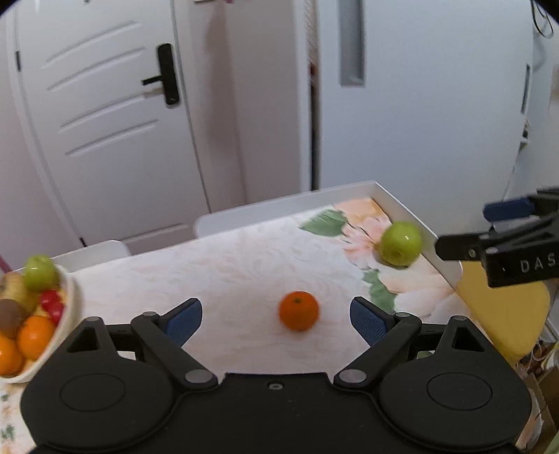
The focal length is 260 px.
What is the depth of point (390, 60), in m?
0.325
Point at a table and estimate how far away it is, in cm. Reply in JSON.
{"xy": [227, 265], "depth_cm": 31.2}
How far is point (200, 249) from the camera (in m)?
0.333
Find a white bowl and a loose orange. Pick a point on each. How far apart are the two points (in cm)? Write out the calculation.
White bowl: at (68, 314), depth ≈ 22.3 cm
Loose orange: at (299, 310), depth ≈ 22.7 cm
Difference across the image ≈ 26.4 cm
Depth difference = 22.7 - 22.3 = 0.4 cm
Straight-line distance = √(difference across the image² + depth difference²) = √(26.4² + 0.4²) = 26.4 cm
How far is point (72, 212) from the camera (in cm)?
103.0
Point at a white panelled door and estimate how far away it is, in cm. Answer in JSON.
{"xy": [104, 115], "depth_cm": 84.0}
